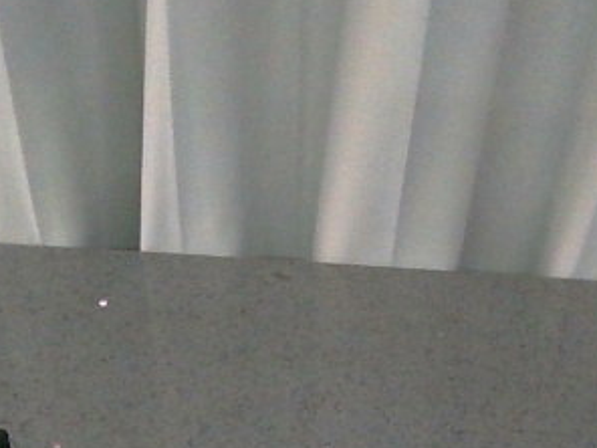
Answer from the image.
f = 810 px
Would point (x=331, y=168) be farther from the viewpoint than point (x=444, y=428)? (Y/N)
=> Y.
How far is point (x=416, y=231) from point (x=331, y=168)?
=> 9.0 cm.
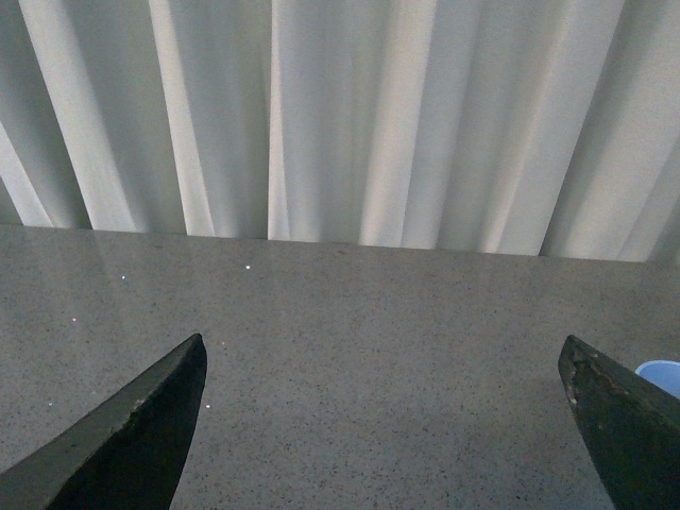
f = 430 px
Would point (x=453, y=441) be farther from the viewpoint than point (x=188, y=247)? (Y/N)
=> N.
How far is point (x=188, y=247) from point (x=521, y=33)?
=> 55.3 cm.
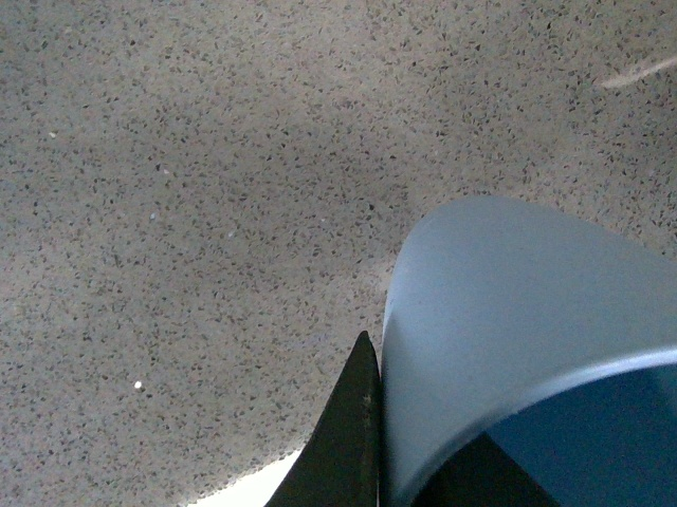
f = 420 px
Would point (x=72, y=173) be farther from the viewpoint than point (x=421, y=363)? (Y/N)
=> Y.
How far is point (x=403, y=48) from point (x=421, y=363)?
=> 17.6 cm.
